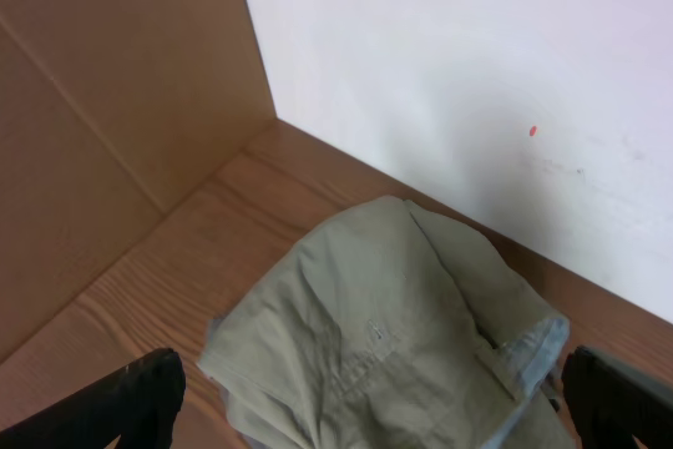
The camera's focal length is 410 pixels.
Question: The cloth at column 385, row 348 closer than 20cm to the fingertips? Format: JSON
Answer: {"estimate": false}

